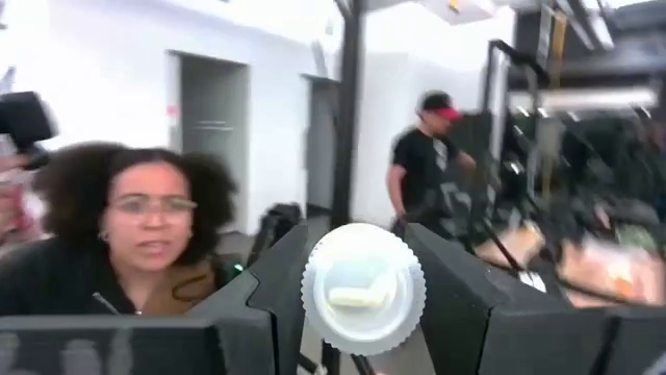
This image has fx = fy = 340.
How far does the camera sit from the point at (289, 161) in meters? Format: JSON

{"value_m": 4.60}

How far does the camera sit from the point at (93, 122) in meters? Format: JSON

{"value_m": 3.15}

How far does the camera sit from the point at (452, 79) in meters? Format: JSON

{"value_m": 4.00}

How far does the camera sit from the point at (657, 30) in meters? Format: JSON

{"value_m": 3.37}

How far does the camera sit from the point at (655, 85) in meters? Format: JSON

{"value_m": 3.45}

How far does the camera sit from the point at (298, 172) in meters? Format: JSON

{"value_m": 4.71}

depth from camera for the point at (276, 156)
[meters] Format: JSON

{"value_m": 4.47}

